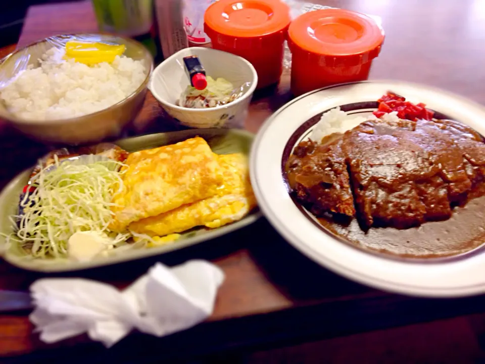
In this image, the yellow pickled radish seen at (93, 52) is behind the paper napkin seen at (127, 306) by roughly 0.143 meters.
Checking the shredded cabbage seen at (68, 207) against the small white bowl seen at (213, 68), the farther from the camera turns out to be the small white bowl.
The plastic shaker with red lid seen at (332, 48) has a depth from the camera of 0.469 meters.
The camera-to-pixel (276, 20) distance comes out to 0.501 meters.
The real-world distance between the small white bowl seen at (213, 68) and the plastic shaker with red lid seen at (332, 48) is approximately 0.116 meters.
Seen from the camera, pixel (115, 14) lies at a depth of 0.507 meters.
